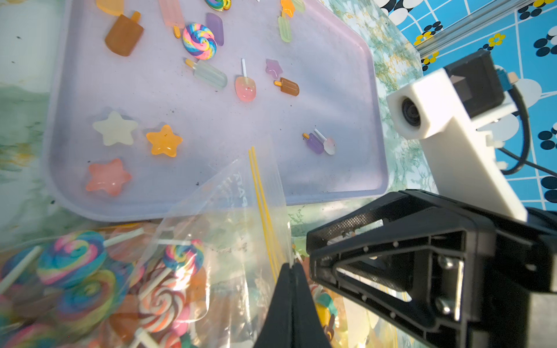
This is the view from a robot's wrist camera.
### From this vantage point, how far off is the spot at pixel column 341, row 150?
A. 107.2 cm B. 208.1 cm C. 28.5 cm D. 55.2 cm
C

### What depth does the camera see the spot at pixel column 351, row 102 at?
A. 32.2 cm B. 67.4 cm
A

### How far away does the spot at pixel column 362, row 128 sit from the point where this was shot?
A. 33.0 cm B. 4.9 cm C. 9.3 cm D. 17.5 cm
A

